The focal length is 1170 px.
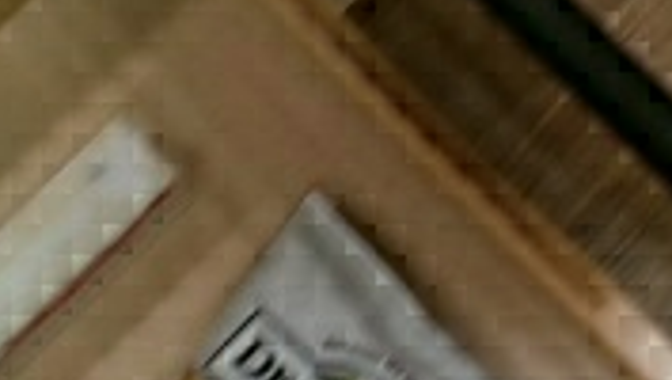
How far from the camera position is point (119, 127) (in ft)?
1.319

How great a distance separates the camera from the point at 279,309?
39.0cm

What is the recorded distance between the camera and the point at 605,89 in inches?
13.86

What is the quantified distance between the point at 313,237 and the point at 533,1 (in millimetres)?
109

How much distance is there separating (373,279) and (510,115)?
0.083 meters

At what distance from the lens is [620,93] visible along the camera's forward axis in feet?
1.150

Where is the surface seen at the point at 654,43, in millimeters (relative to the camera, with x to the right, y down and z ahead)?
(116, -54, 422)

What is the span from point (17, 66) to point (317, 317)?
15.5 centimetres

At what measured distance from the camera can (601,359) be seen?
1.292 feet

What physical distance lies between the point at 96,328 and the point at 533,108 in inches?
6.92

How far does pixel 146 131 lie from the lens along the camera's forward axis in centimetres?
43.7

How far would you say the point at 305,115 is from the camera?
1.402 feet

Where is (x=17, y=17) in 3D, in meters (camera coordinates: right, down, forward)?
(-0.118, -0.064, 0.454)

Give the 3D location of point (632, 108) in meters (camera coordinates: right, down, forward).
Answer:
(0.089, -0.025, 0.349)

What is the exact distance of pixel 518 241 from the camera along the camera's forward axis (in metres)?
0.321

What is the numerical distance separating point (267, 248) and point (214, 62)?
0.253ft

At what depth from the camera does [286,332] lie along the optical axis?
386mm

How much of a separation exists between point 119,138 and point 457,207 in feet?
0.385
